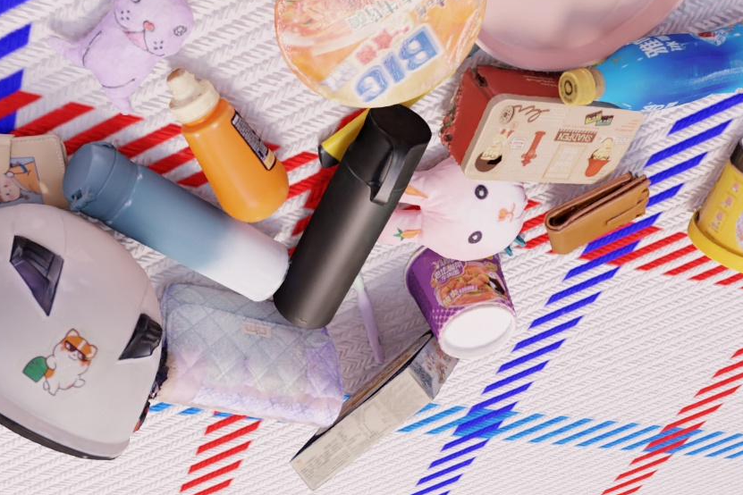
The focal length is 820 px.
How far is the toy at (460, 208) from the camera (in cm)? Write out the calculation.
Edge pixels: (402, 196), (515, 237)
Physical size: about 11.9 cm
Size in the image = sqrt((515 - 402)^2 + (237 - 196)^2) = 120 px
Distance from the camera = focal length * physical size / size in the image = 820 * 11.9 / 120 = 81.3 cm
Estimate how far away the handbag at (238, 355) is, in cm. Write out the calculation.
Edge pixels: (166, 341), (341, 370)
Physical size: about 18.0 cm
Size in the image = sqrt((341 - 166)^2 + (370 - 341)^2) = 177 px
Distance from the camera = focal length * physical size / size in the image = 820 * 18.0 / 177 = 83.4 cm
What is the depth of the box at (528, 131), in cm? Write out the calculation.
Edge pixels: (444, 117), (632, 142)
Physical size: about 17.3 cm
Size in the image = sqrt((632 - 444)^2 + (142 - 117)^2) = 190 px
Distance from the camera = focal length * physical size / size in the image = 820 * 17.3 / 190 = 74.7 cm
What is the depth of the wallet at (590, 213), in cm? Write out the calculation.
Edge pixels: (548, 237), (648, 186)
Physical size: about 11.4 cm
Size in the image = sqrt((648 - 548)^2 + (237 - 186)^2) = 112 px
Distance from the camera = focal length * physical size / size in the image = 820 * 11.4 / 112 = 83.5 cm
